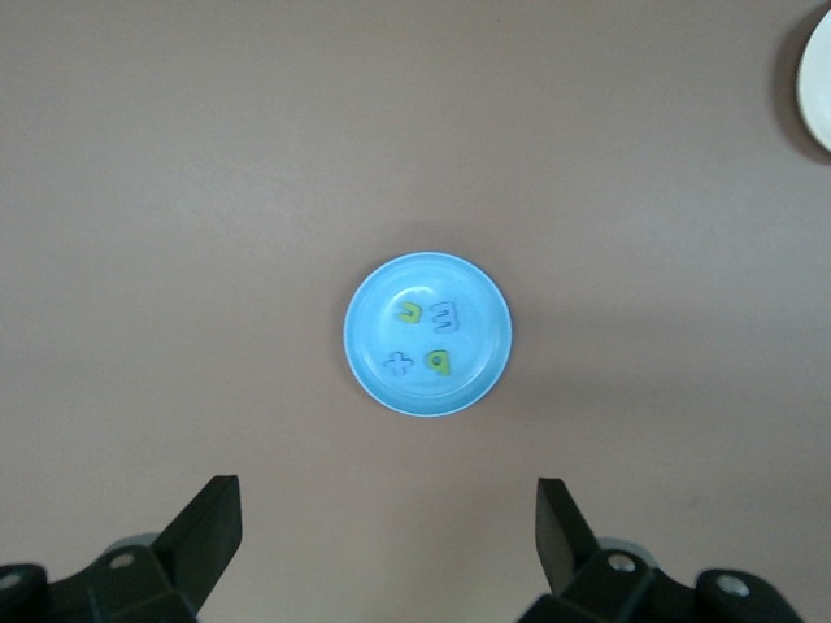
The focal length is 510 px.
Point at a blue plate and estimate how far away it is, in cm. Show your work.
Location: (474, 370)
Opposite edges: (343, 334), (512, 334)
Size in pixels = 512 - 343 = 169 px
Physical size ≈ 20.2 cm
Depth = focal length · physical size / size in pixels = 510 · 20.2 / 169 = 61.0 cm
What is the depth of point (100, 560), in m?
0.104
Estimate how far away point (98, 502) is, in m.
0.645
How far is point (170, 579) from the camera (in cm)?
11.1
